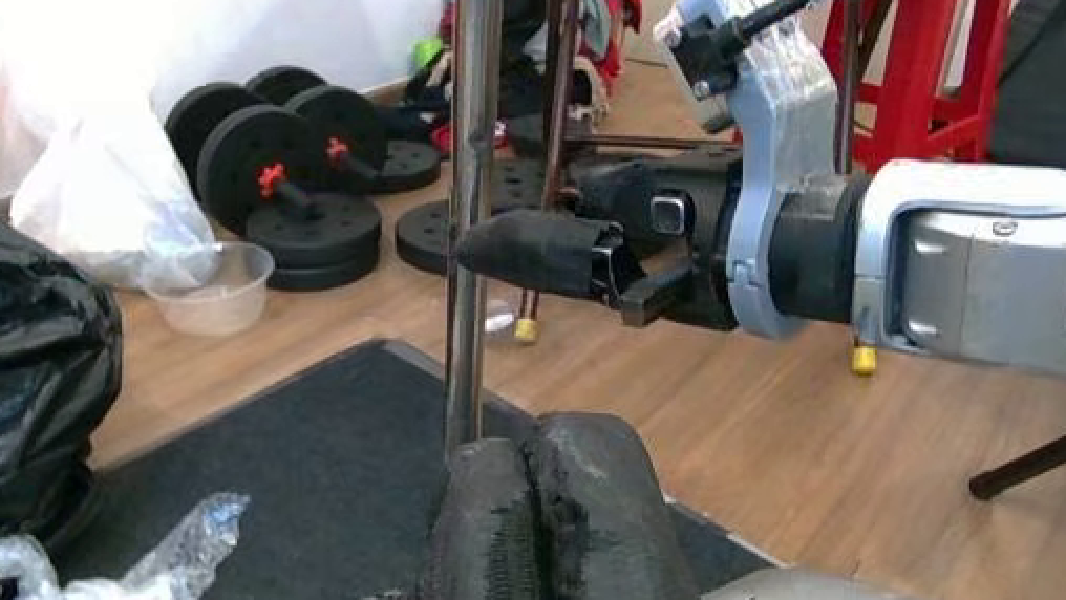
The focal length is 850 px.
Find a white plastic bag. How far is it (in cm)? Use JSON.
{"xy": [108, 200], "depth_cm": 111.7}
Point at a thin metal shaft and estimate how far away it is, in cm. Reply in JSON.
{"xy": [466, 154], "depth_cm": 36.0}
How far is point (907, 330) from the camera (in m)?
0.270
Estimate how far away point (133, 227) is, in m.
1.119
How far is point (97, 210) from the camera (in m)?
1.115
